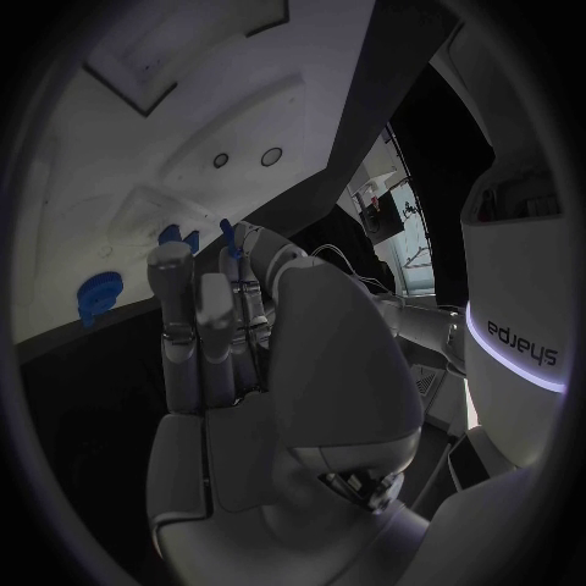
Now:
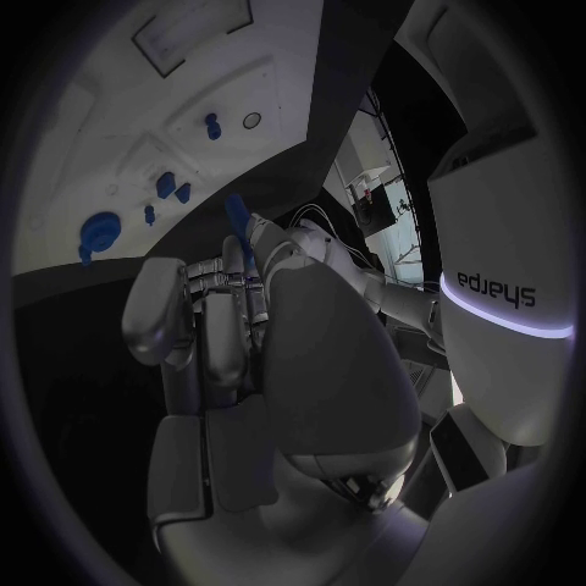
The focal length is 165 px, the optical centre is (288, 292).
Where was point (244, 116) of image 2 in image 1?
[263, 153]
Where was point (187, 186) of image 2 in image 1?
[195, 233]
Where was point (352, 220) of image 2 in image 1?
[360, 230]
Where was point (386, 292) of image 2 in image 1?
[403, 317]
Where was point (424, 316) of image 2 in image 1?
[443, 340]
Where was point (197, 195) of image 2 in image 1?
[206, 239]
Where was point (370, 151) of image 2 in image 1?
[376, 160]
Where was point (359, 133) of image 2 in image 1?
hidden
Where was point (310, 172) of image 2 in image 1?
[325, 196]
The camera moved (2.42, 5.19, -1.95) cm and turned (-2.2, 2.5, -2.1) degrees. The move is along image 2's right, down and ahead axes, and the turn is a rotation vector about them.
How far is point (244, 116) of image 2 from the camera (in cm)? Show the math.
In image 1: (263, 153)
Lens distortion: too large to triangulate
Estimated depth ≈ 13.8 cm
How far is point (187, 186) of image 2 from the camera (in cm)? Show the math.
In image 1: (195, 233)
Lens distortion: too large to triangulate
Estimated depth ≈ 18.5 cm
